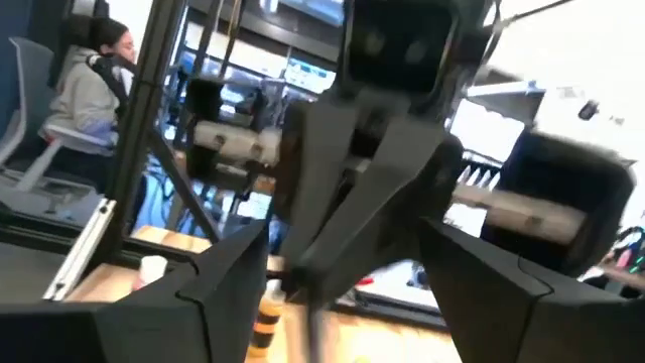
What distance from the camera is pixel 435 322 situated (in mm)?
667

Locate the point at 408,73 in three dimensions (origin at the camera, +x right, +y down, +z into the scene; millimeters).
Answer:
(39, -47, 146)

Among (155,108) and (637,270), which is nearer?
(155,108)

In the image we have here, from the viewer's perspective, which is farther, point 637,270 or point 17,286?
point 637,270

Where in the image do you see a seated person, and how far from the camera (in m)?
[89, 85], 1.545 m

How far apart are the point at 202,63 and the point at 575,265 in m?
1.72

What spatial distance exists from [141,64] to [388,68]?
457 millimetres

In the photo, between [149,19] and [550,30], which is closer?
[149,19]

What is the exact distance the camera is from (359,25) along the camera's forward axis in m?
0.14

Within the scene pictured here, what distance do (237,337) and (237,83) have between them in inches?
4.62

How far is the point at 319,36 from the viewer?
3611 mm

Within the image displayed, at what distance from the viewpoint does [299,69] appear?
143.52 inches

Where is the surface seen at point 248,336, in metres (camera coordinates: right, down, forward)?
(-0.019, 0.041, 0.084)

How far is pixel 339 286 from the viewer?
8.7 centimetres

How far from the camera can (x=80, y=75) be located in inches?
60.72

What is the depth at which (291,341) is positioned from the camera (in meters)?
0.49

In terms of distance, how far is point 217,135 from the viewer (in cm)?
15.9

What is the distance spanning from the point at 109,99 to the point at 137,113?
4.478ft
